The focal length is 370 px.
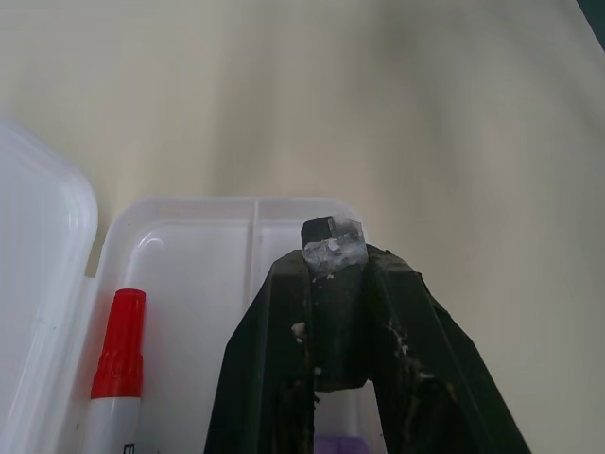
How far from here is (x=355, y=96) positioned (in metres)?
0.187

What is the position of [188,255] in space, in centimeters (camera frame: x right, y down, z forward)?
(-4.3, 1.1, 14.1)

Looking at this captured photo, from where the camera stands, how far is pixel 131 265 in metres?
0.137

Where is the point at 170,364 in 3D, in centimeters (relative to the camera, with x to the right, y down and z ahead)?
(-4.4, 4.6, 12.4)

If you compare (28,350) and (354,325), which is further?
(28,350)

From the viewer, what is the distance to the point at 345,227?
0.282 ft

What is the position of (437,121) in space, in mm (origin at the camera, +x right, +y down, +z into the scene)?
(66, -52, 182)

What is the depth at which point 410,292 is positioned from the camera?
70 mm

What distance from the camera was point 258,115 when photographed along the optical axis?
0.583 feet

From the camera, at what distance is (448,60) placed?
20.3 cm

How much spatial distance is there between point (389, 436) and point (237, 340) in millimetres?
33

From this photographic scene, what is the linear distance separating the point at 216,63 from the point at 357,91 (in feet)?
0.244

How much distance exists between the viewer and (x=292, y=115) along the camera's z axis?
17.9 cm

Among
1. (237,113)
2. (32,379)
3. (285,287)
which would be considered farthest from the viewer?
(237,113)

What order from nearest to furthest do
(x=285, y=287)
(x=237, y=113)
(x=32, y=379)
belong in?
(x=285, y=287)
(x=32, y=379)
(x=237, y=113)

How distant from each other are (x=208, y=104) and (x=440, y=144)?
11.2 centimetres

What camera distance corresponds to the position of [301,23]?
0.688 feet

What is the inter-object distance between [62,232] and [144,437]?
8.1 centimetres

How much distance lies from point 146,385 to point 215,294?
3.7cm

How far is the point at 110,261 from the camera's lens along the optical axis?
0.136 metres

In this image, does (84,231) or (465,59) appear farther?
(465,59)

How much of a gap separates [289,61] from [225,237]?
0.108m

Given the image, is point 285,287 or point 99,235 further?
point 99,235
